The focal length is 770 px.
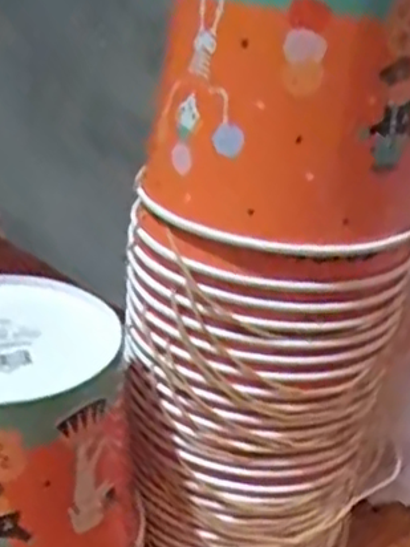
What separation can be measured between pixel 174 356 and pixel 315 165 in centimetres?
13.3

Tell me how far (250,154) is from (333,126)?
1.62 inches

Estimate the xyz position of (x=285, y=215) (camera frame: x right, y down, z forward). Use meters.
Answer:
(0.040, -0.028, 0.391)

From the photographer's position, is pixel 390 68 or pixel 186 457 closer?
pixel 390 68

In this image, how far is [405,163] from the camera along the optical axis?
0.408 meters

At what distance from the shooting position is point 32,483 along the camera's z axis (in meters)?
0.369

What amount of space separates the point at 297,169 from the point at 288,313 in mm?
81

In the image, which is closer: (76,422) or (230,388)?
(76,422)

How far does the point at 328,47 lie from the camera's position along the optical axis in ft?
1.204

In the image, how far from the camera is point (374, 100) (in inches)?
14.91

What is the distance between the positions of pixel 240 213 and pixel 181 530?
8.56 inches

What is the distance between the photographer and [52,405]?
0.361 m

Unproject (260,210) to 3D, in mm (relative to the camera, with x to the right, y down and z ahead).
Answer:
(27, -31, 389)

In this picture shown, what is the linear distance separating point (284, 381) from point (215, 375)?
39mm

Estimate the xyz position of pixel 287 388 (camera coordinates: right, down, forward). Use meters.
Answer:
(0.046, 0.064, 0.432)

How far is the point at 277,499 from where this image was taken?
462mm

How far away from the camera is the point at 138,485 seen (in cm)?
47.4

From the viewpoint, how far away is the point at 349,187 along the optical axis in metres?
0.390

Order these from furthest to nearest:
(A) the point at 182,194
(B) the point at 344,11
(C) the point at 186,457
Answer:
(C) the point at 186,457, (A) the point at 182,194, (B) the point at 344,11

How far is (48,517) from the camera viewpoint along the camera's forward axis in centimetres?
37.9

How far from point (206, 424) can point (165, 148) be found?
158 mm

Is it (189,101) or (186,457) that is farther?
(186,457)

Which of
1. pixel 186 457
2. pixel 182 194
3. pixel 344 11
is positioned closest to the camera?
pixel 344 11
